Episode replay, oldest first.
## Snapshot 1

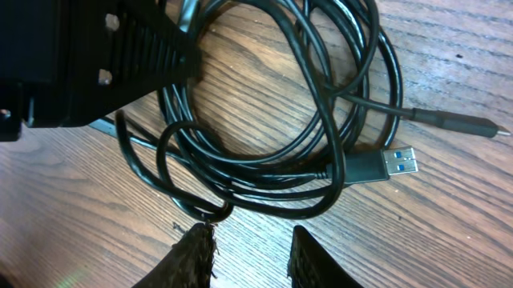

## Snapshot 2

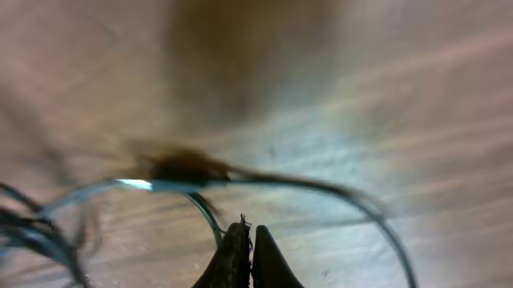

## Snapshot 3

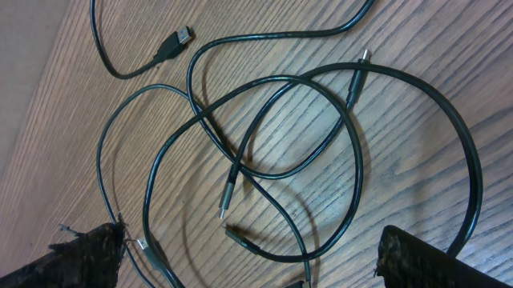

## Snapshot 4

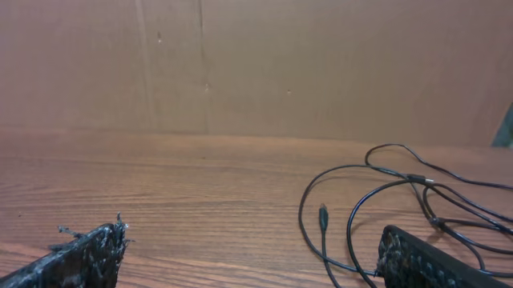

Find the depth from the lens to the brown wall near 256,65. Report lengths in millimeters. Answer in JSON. {"estimate_mm": 574}
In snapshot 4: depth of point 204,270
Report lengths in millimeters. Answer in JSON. {"estimate_mm": 293}
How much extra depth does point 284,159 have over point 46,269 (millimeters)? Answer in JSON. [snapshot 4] {"estimate_mm": 469}
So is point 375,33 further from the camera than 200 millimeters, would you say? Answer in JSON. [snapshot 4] {"estimate": true}
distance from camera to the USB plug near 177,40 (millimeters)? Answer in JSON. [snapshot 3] {"estimate_mm": 234}
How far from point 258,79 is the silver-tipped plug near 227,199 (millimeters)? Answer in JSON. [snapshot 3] {"estimate_mm": 103}
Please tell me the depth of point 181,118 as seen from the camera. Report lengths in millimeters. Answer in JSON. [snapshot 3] {"estimate_mm": 252}
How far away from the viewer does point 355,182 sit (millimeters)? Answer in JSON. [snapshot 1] {"estimate_mm": 130}
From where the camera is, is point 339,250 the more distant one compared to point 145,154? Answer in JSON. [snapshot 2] {"estimate": true}
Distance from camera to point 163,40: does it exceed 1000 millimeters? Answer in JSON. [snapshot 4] {"estimate": false}
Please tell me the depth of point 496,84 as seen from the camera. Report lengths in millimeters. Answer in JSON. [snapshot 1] {"estimate_mm": 120}
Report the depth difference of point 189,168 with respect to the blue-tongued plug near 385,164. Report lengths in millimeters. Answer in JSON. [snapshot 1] {"estimate_mm": 57}
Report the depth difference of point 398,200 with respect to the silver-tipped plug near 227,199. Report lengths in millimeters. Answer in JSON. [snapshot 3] {"estimate_mm": -42}
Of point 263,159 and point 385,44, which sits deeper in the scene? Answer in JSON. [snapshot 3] {"estimate": "point 263,159"}
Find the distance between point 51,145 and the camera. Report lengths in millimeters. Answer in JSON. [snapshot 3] {"estimate_mm": 352}
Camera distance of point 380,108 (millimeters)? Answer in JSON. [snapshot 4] {"estimate_mm": 582}
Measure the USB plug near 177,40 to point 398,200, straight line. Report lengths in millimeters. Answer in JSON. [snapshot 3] {"estimate_mm": 222}
